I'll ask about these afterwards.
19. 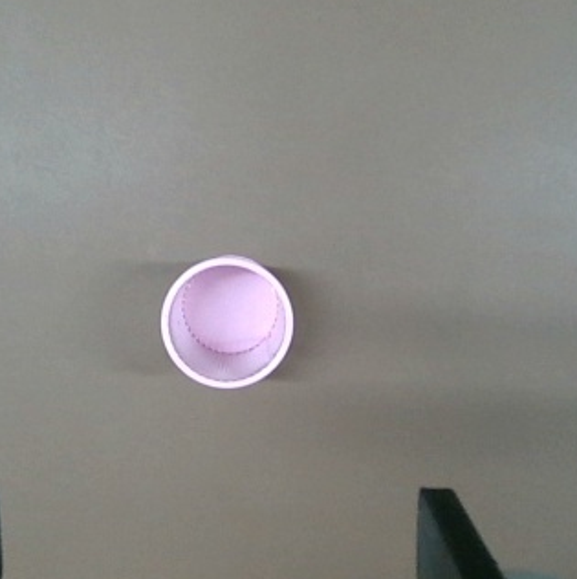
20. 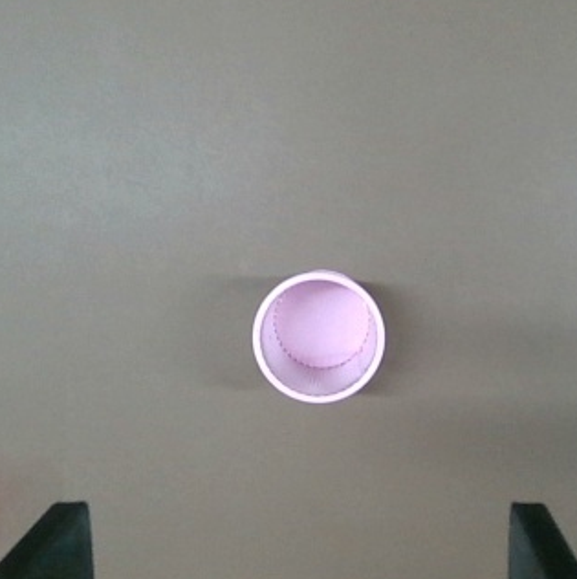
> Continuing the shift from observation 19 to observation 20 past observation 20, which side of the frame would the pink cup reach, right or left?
right
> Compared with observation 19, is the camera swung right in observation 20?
no
